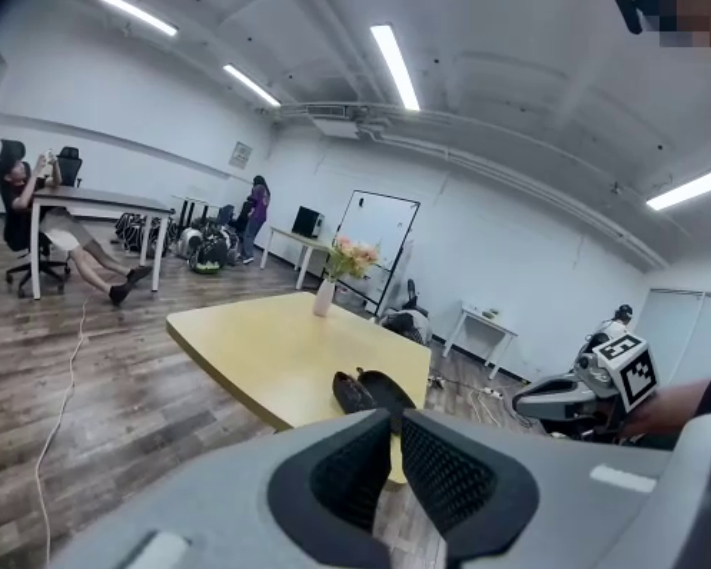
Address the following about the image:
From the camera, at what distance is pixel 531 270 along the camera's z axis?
2713 millimetres

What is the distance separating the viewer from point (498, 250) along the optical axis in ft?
9.71

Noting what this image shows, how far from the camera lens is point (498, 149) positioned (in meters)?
2.81

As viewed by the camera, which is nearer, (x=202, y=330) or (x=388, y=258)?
(x=202, y=330)

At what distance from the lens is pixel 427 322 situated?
2132 mm

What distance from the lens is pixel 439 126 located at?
10.321 ft

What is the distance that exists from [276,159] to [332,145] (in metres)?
1.64

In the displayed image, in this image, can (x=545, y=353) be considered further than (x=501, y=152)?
No

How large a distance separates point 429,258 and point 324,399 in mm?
3400

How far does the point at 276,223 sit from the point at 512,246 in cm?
486.0

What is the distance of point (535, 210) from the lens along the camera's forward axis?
2701mm

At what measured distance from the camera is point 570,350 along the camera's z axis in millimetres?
2331

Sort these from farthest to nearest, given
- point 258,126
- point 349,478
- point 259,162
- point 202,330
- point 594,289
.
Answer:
point 259,162 > point 258,126 > point 594,289 > point 202,330 > point 349,478

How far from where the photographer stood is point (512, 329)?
2809 millimetres

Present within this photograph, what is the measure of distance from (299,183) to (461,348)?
4.76 meters

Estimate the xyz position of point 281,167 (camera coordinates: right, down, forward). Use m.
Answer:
(-1.878, -2.859, 5.047)

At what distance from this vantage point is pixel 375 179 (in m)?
3.95

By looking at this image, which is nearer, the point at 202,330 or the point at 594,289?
the point at 202,330

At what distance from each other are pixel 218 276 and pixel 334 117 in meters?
3.35

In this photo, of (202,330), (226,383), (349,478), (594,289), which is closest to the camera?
(349,478)

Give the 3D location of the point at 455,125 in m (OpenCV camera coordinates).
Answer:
(1.454, -2.567, 2.785)

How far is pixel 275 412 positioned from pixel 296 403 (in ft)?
0.15

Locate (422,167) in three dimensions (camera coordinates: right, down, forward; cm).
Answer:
(114.2, -213.6, 356.3)
